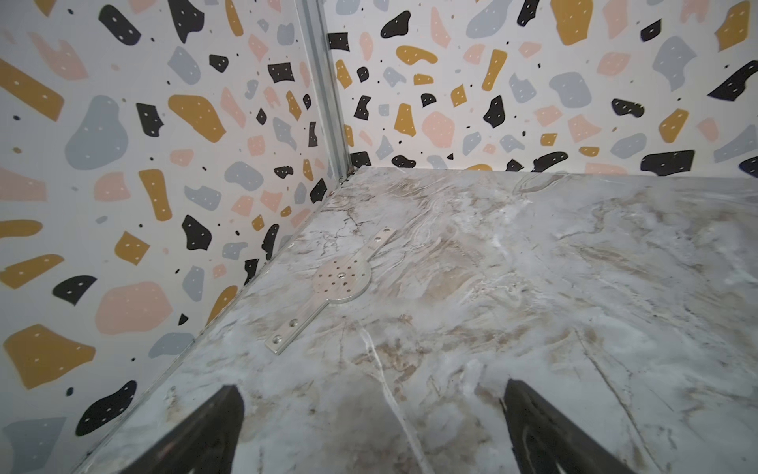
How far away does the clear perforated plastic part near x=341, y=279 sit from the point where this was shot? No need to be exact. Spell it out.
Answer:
two hundred ninety-four millimetres
